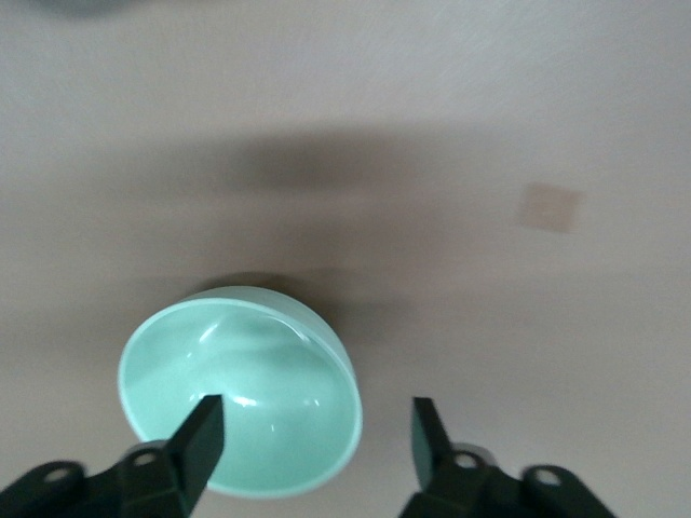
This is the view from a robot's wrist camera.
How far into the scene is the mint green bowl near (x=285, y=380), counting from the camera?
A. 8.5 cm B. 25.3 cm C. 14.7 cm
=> B
